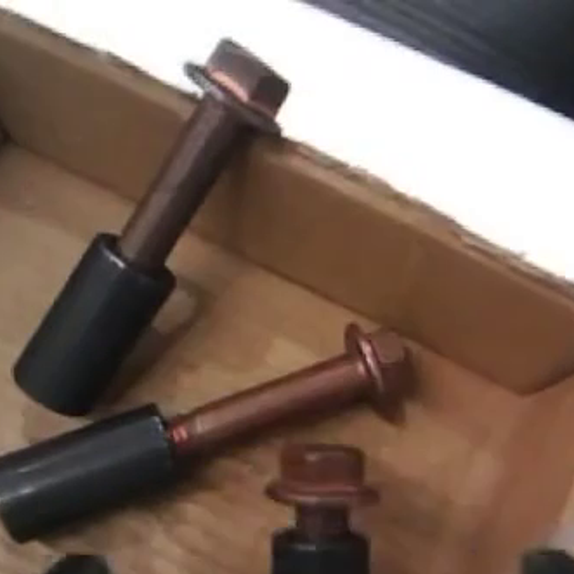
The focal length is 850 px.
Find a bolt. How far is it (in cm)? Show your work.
Position in the image: (243, 91)
Endpoints: (178, 238), (249, 54)
Apparent span = sqrt((249 - 178)^2 + (238 - 54)^2) = 197 px
True span: about 3.5 cm
Distance = focal length * true span / apparent span = 850 * 3.5 / 197 = 15.1 cm
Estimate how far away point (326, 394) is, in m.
0.177
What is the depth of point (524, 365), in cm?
17.4
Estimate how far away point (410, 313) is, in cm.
18.0
